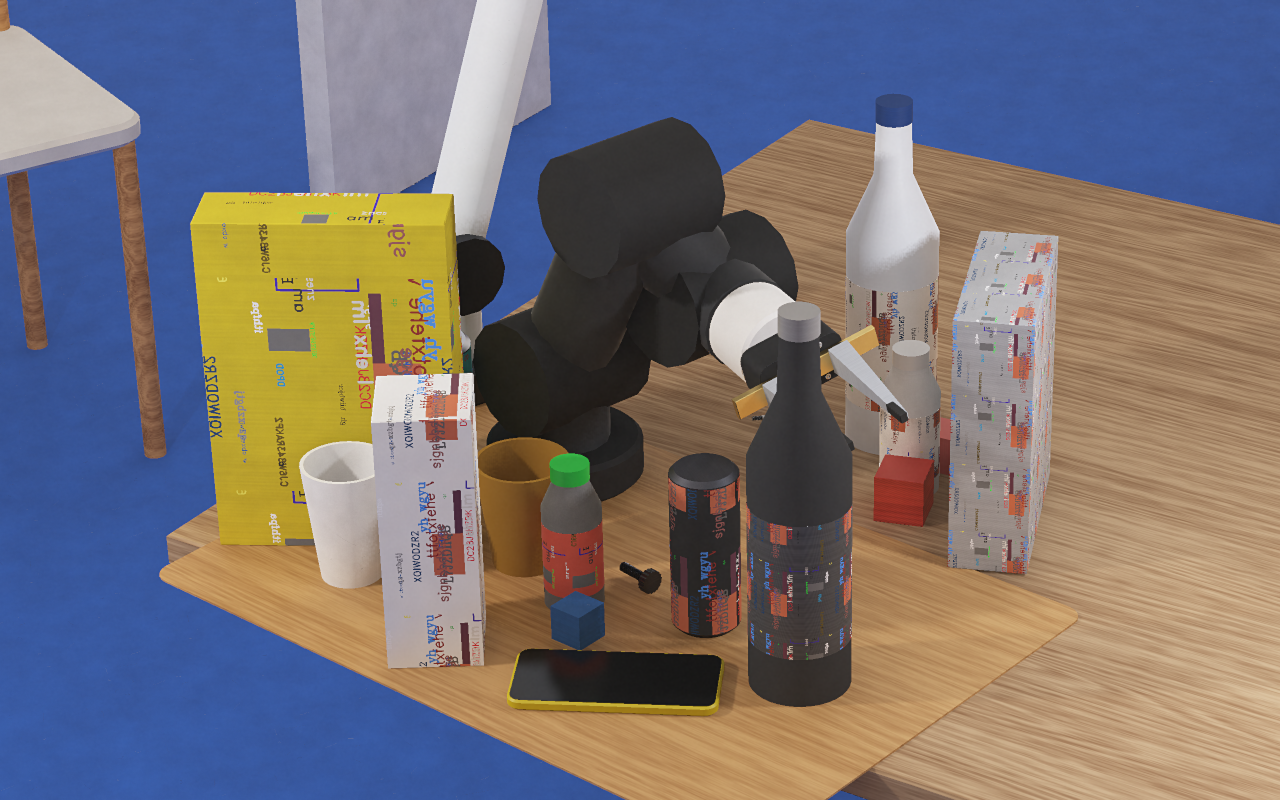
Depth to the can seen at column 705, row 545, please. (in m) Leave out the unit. 2.46
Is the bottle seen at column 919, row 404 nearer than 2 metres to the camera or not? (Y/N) N.
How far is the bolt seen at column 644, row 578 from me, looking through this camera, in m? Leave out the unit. 2.55
